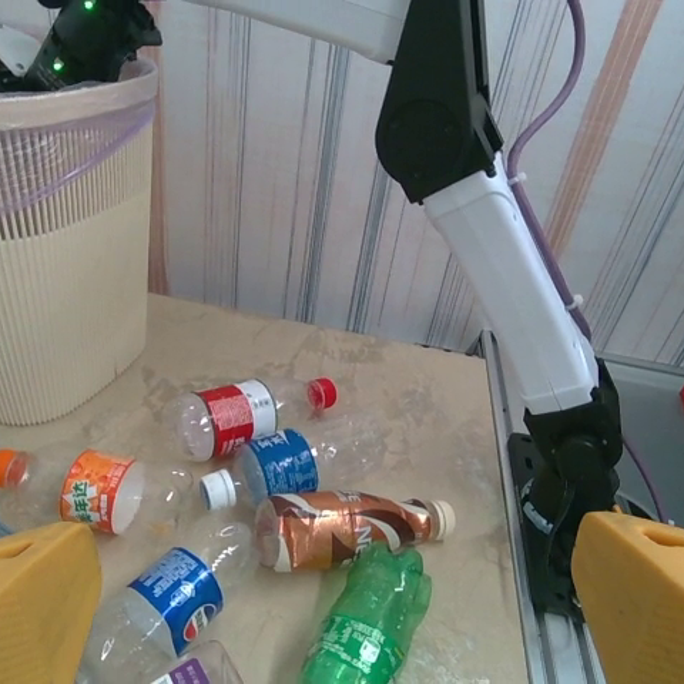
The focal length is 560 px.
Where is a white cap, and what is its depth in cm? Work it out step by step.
Location: (215, 485)
Edge pixels: (213, 473), (222, 507)
Apparent size = sqrt((222 - 213)^2 + (507 - 473)^2) = 35 px
True size ≈ 2.8 cm
Depth = focal length * true size / apparent size = 560 * 2.8 / 35 = 44.8 cm
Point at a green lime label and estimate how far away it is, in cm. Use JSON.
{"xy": [358, 644], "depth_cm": 33.5}
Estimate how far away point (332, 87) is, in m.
0.642
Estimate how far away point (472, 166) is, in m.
0.358
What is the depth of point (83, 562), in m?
0.090
